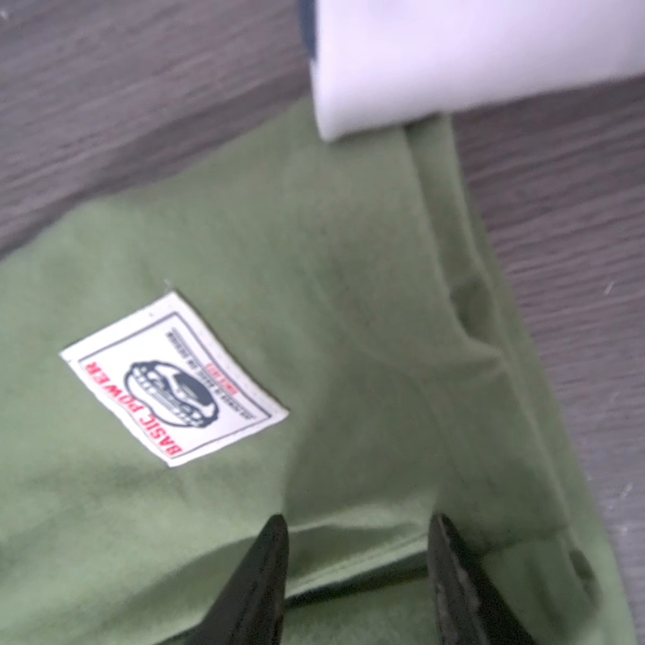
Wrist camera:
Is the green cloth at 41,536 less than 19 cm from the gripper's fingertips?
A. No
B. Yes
B.
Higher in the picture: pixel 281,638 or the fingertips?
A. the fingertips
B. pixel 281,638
A.
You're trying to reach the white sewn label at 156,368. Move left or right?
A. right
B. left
B.
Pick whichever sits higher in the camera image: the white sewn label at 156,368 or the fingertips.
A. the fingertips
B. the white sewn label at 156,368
B.
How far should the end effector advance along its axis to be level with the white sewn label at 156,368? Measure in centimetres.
1.1 cm
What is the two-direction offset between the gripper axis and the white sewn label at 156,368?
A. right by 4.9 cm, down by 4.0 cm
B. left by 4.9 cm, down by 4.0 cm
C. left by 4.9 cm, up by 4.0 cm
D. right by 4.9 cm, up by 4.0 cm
C.
